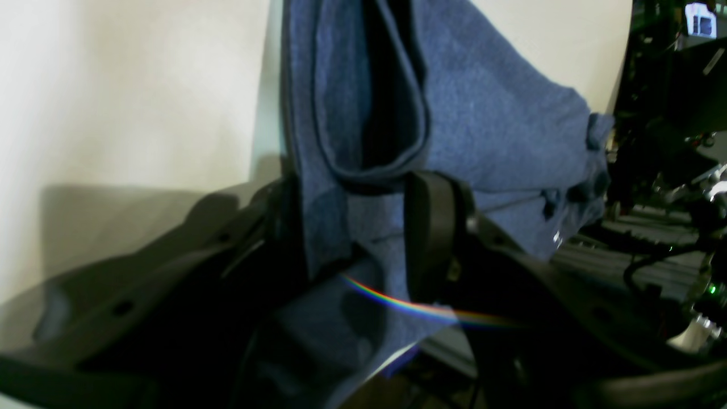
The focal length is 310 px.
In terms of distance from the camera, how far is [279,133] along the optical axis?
0.12 metres

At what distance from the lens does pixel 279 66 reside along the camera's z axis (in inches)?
4.60
